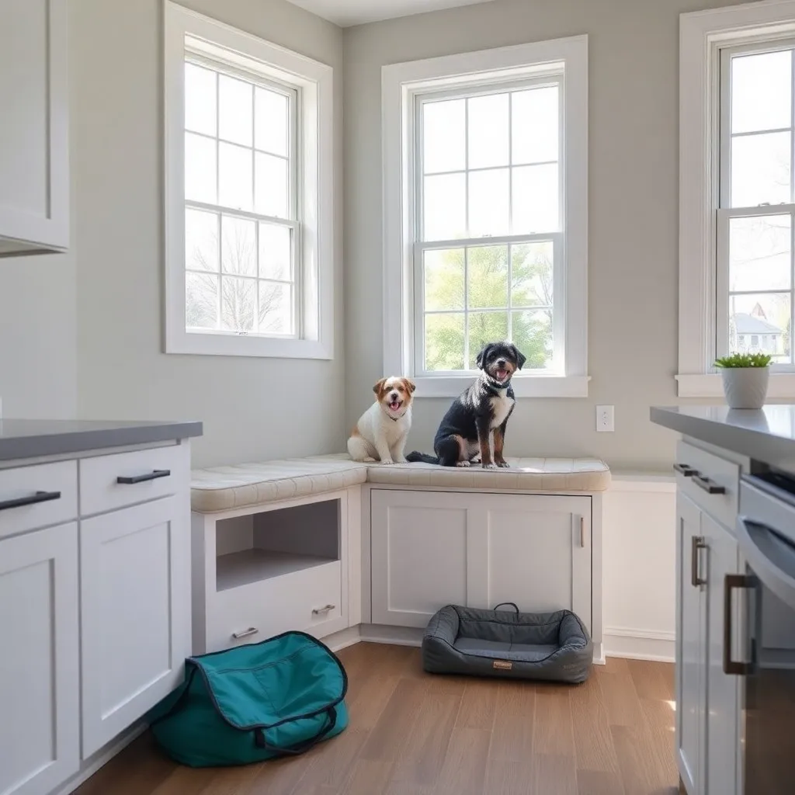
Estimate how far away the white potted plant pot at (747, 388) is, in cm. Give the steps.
Edge pixels: (721, 377), (769, 377)
Actual size: about 11.2 cm
Apparent size = 769 - 721 = 48 px
Focal length: about 700 px
Depth = focal length * actual size / apparent size = 700 * 11.2 / 48 = 163.3 cm
